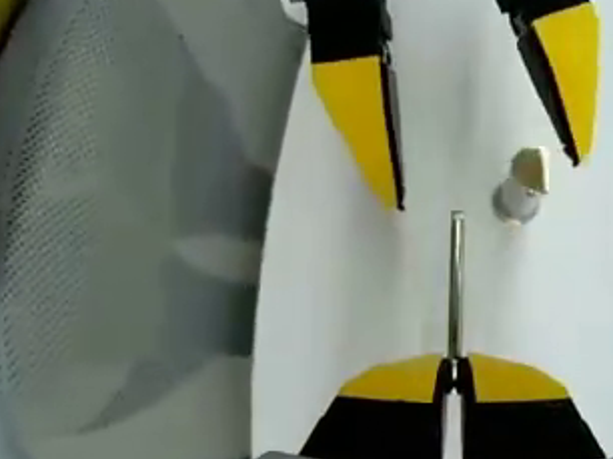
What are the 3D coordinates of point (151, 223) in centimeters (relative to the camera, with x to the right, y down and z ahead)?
(-9.1, -0.1, 23.5)

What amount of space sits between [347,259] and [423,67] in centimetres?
12.6

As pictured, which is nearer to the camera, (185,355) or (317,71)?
(317,71)

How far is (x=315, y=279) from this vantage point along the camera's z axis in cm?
24.2

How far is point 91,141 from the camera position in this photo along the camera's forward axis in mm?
203

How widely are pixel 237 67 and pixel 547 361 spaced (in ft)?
0.849

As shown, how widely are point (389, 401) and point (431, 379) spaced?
1.4 centimetres

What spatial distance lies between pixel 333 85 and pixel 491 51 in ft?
0.544

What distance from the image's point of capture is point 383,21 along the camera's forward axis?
11.2cm

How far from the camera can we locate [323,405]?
9.00 inches

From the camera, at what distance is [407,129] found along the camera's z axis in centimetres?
23.8

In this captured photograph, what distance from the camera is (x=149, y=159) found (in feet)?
0.755

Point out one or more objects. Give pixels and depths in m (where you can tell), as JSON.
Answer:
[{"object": "thin cotter pin", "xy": [459, 281]}, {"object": "bare pin", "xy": [523, 185], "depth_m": 0.151}]

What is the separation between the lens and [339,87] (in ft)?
0.387

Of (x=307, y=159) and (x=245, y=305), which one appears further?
(x=245, y=305)

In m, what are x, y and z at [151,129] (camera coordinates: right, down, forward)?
(-0.092, -0.052, 0.229)

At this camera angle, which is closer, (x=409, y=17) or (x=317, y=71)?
(x=317, y=71)

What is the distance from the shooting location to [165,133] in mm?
237
